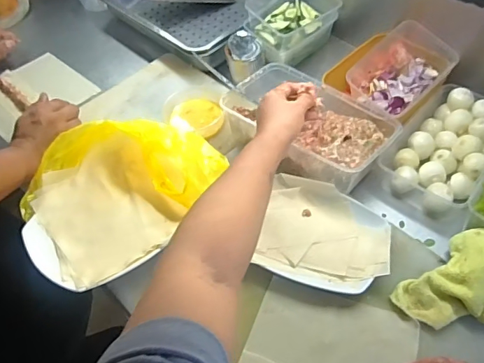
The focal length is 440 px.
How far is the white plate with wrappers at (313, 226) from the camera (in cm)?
63.8
